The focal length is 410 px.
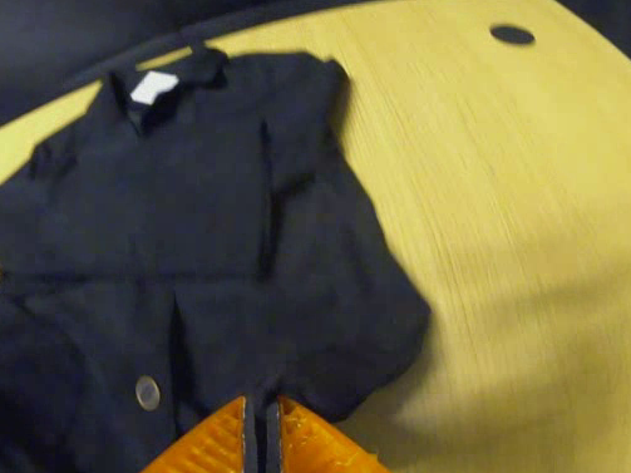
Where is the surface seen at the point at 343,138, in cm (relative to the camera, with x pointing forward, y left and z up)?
(36.8, -2.7, 10.1)

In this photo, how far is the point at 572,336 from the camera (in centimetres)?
22.8

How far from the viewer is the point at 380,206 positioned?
31.7cm

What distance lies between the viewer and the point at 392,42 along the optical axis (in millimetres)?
455

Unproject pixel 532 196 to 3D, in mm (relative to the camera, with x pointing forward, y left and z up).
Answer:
(296, -173, 38)

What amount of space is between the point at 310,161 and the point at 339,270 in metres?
0.111

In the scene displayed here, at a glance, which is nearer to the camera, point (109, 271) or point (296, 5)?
point (109, 271)

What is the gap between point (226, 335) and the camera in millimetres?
269

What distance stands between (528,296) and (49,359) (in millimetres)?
364

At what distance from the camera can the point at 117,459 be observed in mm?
220

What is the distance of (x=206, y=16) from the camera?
0.637 meters

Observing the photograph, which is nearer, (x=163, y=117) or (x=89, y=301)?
(x=89, y=301)

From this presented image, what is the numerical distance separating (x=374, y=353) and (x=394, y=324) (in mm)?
26

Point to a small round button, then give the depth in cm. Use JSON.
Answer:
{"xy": [146, 392], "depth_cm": 24.0}

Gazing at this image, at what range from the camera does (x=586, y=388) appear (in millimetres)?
206

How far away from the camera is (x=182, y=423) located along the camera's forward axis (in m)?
0.225

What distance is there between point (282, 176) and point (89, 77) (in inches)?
24.93

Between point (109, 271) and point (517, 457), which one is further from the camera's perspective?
point (109, 271)
